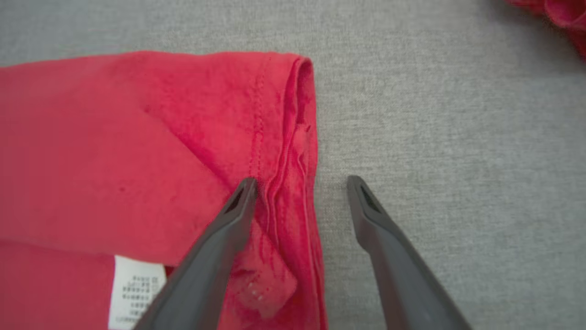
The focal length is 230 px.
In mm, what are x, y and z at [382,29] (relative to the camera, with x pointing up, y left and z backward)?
(73, -50, -123)

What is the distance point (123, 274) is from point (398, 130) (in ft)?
0.461

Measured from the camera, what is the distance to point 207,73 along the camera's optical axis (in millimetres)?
110

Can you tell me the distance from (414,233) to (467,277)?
0.028m

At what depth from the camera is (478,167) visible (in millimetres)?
103

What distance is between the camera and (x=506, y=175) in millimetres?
101

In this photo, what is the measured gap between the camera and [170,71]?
113 millimetres

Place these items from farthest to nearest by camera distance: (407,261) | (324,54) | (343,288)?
(324,54) > (343,288) > (407,261)

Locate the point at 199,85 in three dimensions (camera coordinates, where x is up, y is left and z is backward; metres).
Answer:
(0.038, 0.046, -0.111)

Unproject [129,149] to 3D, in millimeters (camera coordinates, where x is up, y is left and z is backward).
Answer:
(6, 77, -106)

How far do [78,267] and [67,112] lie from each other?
0.077 metres

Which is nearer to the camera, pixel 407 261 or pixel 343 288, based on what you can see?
pixel 407 261

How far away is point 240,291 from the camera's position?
3.57 inches

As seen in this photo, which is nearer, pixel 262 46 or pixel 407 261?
pixel 407 261

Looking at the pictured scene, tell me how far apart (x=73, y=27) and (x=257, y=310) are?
0.200 metres

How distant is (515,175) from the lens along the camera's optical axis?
101mm

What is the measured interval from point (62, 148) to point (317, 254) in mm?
134

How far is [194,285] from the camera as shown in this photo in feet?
0.197

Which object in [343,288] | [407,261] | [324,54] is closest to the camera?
[407,261]

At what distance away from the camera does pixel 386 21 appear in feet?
0.407

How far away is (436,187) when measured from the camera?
102 mm

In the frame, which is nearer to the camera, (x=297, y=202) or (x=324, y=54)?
(x=297, y=202)

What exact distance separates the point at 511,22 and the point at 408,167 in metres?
0.108
